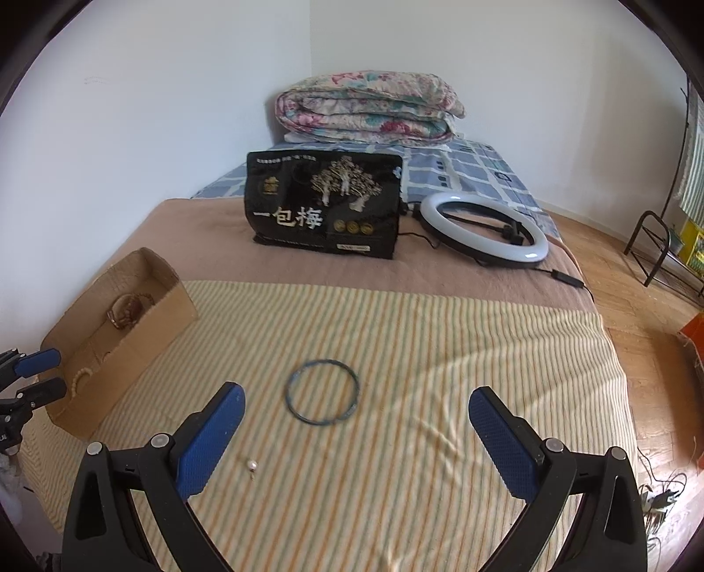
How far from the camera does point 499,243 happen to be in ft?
1.15

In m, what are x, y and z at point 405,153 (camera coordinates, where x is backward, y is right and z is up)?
(-0.841, 0.183, 0.539)

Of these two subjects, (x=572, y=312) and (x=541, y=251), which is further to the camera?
(x=541, y=251)

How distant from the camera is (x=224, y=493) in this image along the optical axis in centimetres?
17.2

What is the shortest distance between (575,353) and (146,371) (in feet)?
1.75

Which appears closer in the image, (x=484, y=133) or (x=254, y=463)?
(x=254, y=463)

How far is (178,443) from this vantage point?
2.45 inches

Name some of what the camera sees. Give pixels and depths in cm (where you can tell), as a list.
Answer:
- thin dark bangle (322, 398)
- small pearl earring (251, 465): 19.1 cm
- striped blanket (440, 334): 28.8 cm
- pale bead bracelet (79, 380)

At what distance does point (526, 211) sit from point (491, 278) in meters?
0.37

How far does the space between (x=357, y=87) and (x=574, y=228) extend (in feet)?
4.74

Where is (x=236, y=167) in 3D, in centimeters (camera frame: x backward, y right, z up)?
(-82.6, -43.0, 50.4)

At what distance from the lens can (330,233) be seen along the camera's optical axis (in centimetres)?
37.2

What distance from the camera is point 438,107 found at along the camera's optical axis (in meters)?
0.75

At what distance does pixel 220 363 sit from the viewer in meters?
0.26

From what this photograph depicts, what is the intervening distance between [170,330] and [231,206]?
0.35 m

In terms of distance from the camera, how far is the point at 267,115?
88.9 cm

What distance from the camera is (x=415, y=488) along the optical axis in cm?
18.1

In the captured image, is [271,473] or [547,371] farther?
[547,371]
